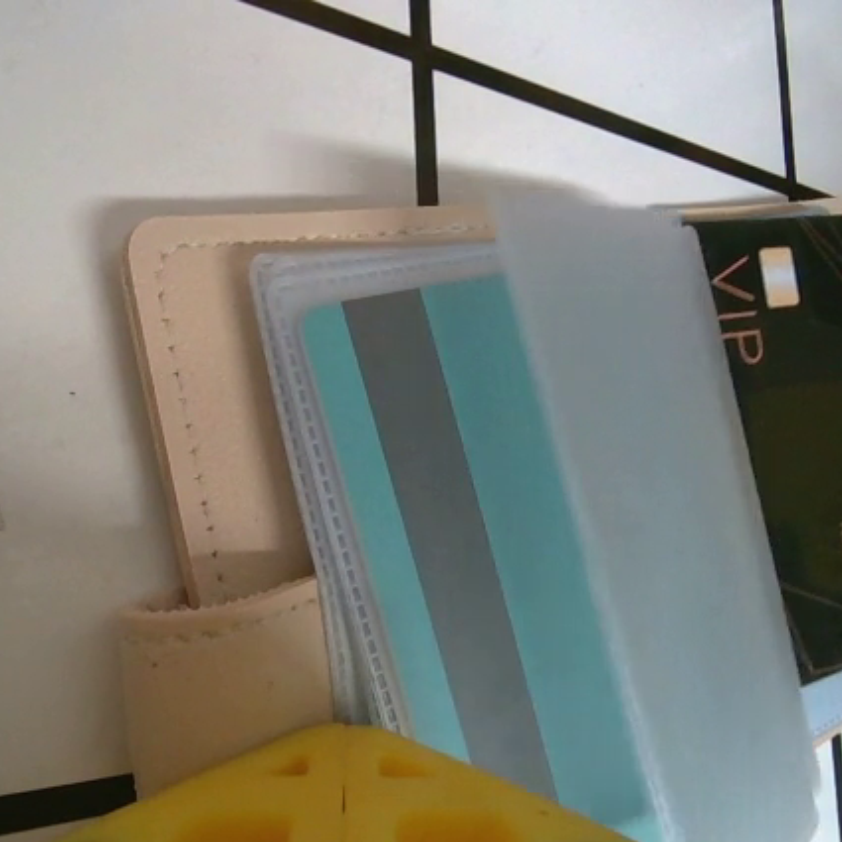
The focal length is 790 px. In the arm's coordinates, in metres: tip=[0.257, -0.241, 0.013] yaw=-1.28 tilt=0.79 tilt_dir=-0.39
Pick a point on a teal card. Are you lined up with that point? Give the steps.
Teal card: at (436, 555)
Where the gripper would land if lowered straight down: (320, 756)
Error right in the picture ≈ 0.008 m
Error up in the picture ≈ 0.025 m
Picture right, in the arm's axes = (cos(yaw), sin(yaw)) = (cos(-1.28), sin(-1.28)) = (0.287, -0.958)
Picture up, in the arm's axes = (-sin(yaw), cos(yaw)) = (0.958, 0.287)
Move = error right × picture right + error up × picture up = 0.008 × (0.287, -0.958) + 0.025 × (0.958, 0.287) = (0.026, 0.000) m
New position = tip + move = (0.257, -0.241) + (0.026, 0.000) = (0.283, -0.241) m
Length of the move = √(0.026² + 0.000²) = 0.026 m
Lined up (within 0.02 m)? 0.026 ≥ 0.02, so no
